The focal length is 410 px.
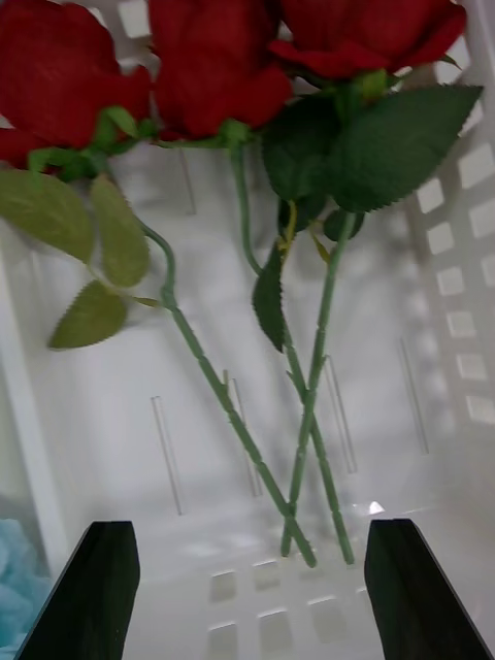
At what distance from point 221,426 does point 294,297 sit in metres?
0.09

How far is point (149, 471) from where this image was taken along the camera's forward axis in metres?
0.24

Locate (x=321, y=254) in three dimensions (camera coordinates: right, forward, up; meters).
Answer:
(0.049, 0.250, 0.048)

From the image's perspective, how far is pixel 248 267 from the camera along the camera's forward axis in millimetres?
250

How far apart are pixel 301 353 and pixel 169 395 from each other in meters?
0.08

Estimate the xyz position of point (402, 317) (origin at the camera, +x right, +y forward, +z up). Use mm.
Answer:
(100, 253, 9)

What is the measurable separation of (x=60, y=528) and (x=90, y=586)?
149mm

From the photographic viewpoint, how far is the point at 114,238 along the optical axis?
8.02 inches

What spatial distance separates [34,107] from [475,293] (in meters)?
0.24

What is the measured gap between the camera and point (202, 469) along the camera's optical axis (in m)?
0.24

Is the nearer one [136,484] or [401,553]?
[401,553]

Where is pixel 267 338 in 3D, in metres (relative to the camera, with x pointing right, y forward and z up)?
(0.015, 0.249, -0.004)

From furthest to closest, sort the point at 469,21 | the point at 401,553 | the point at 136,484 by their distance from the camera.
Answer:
the point at 136,484, the point at 469,21, the point at 401,553

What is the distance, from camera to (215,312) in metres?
0.25

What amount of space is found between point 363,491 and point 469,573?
0.07 meters

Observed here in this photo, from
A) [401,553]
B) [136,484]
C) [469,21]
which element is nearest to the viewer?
[401,553]

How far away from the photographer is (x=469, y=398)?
0.785ft

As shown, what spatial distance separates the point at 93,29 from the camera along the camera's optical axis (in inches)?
7.56

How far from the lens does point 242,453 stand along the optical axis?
247mm

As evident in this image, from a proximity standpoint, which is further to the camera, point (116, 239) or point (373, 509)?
point (373, 509)

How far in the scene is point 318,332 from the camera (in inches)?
9.63

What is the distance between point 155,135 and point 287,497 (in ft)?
0.74
